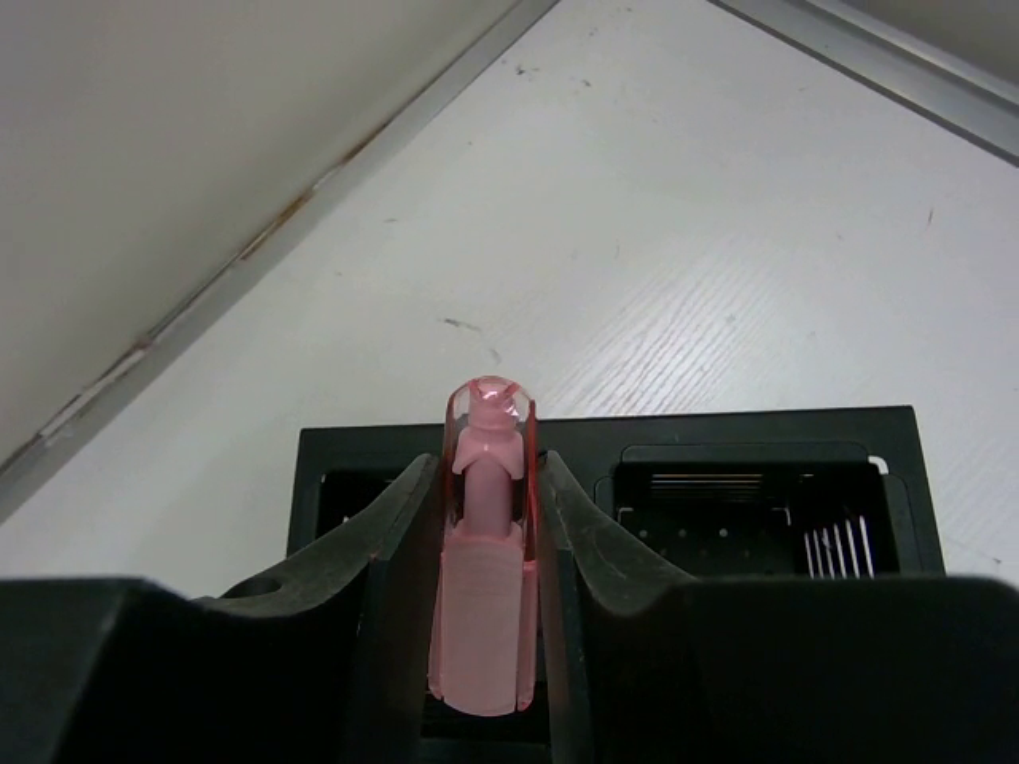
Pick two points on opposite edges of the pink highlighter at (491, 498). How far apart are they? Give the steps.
Physical size ≈ 8.3 cm
Opposite edges: (479, 715), (498, 378)
Apparent size = √((498 - 479)² + (715 - 378)²) = 338 px
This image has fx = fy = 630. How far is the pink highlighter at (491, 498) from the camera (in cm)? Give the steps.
Distance from the camera = focal length · physical size / apparent size = 630 · 8.3 / 338 = 15.5 cm
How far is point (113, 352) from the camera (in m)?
0.397
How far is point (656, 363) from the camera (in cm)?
33.1
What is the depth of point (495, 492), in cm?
15.3
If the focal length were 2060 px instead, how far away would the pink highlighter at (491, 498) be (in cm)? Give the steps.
Distance from the camera = focal length · physical size / apparent size = 2060 · 8.3 / 338 = 50.6 cm
